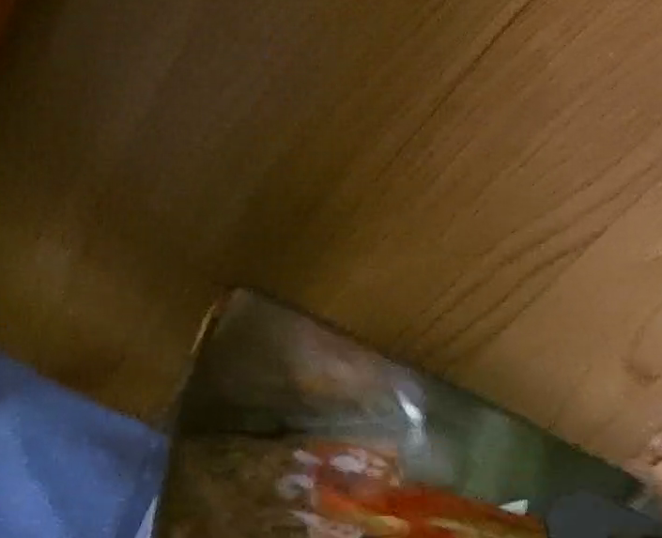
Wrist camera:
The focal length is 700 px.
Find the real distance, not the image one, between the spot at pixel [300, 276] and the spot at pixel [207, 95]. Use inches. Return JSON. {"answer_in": 3.4}
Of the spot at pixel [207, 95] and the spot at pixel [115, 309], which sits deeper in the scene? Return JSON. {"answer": "spot at pixel [115, 309]"}
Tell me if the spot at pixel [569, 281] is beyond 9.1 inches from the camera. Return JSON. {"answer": true}
